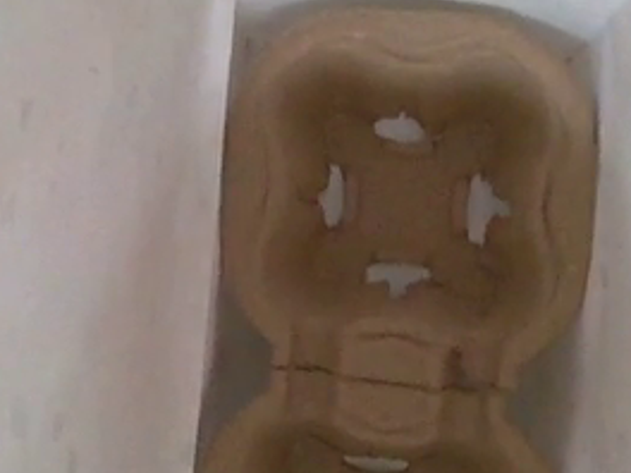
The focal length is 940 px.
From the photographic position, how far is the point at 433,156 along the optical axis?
1.045 feet

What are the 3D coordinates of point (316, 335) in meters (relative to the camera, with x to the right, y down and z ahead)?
(0.000, 0.030, 0.289)

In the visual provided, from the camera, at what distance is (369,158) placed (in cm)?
32.0

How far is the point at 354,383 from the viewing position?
0.283 meters

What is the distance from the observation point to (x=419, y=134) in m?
0.319

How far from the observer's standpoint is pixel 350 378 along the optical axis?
28.5 centimetres

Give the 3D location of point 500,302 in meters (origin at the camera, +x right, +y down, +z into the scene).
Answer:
(0.058, 0.021, 0.301)

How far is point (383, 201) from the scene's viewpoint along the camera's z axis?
32.0cm

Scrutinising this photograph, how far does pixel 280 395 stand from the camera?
0.288 meters

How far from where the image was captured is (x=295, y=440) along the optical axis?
0.976 ft

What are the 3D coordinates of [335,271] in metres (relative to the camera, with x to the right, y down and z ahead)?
(0.006, 0.012, 0.316)

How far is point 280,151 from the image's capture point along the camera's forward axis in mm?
286
